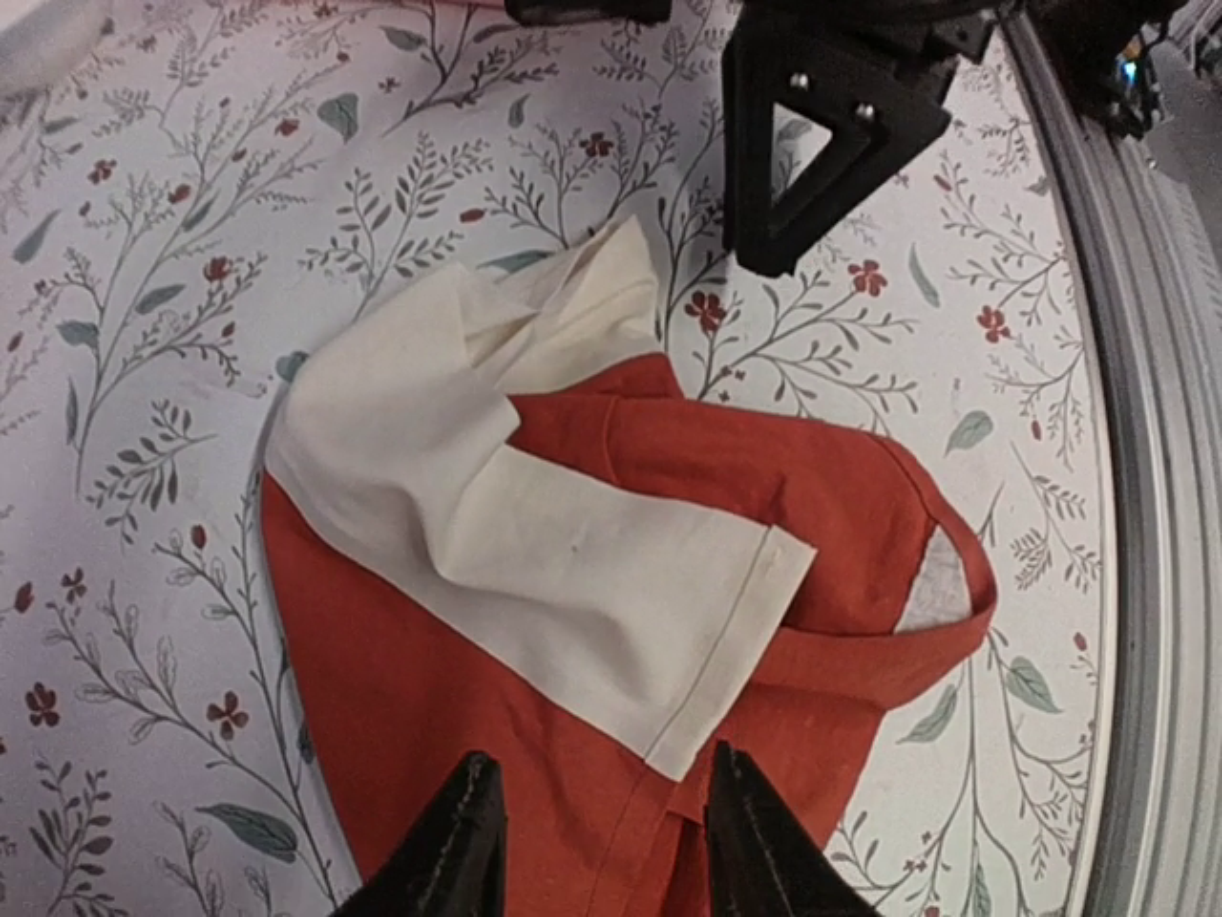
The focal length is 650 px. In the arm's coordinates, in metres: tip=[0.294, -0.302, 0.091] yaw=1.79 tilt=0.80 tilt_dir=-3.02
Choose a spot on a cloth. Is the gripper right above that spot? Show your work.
Cloth: pixel (409, 686)
Spot straight below the gripper: (577, 733)
Offset right in the picture ≈ -0.049 m
Offset up in the picture ≈ 0.012 m
Picture right, in the arm's axes = (cos(yaw), sin(yaw)) = (cos(1.79), sin(1.79)) = (-0.217, 0.976)
Picture up, in the arm's axes = (-sin(yaw), cos(yaw)) = (-0.976, -0.217)
Move = offset right · picture right + offset up · picture up = -0.049 · (-0.217, 0.976) + 0.012 · (-0.976, -0.217) = (-0.001, -0.050) m
Target = tip + move = (0.294, -0.302) + (-0.001, -0.050) = (0.293, -0.352) m
Distance to move = √((-0.001)² + (-0.050)²) = 0.050 m
Lined up (within 0.02 m)? 0.050 ≥ 0.02, so no
